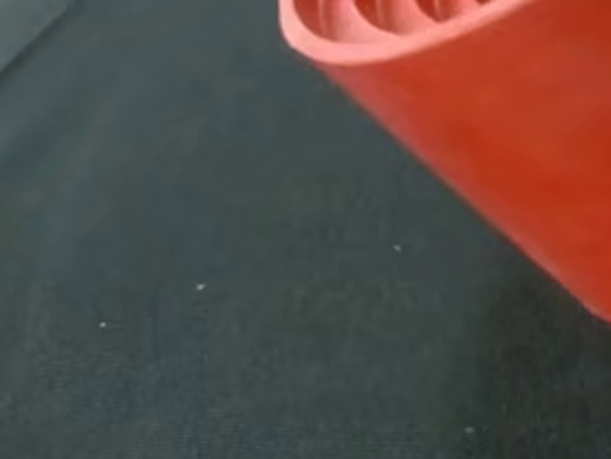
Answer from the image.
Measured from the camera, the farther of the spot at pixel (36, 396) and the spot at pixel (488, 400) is the spot at pixel (36, 396).
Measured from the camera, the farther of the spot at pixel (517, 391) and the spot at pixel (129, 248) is the spot at pixel (129, 248).
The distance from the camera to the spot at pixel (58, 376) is 27 cm.
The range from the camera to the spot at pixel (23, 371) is 29 cm.
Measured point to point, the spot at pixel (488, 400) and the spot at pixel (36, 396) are 13 cm apart.
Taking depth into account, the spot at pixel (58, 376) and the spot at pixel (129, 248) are 3 cm apart.
